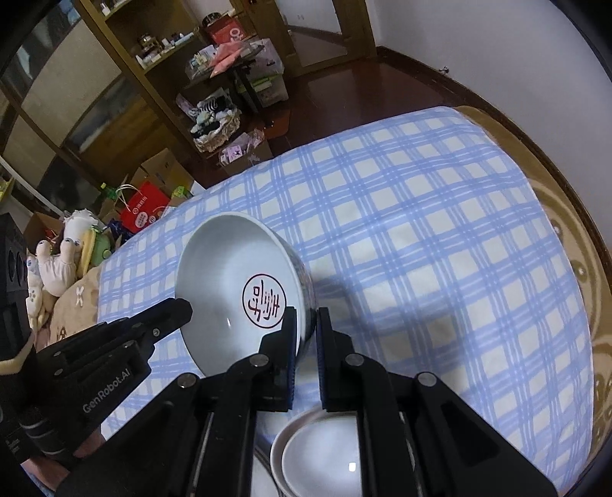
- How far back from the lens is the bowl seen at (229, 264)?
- 0.169 metres
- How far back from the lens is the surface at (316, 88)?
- 1.312 metres
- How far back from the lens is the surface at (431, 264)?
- 0.227 metres
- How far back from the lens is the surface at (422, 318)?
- 0.210 metres
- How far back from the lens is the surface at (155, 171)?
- 0.961 metres
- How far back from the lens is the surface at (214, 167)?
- 1.151 metres
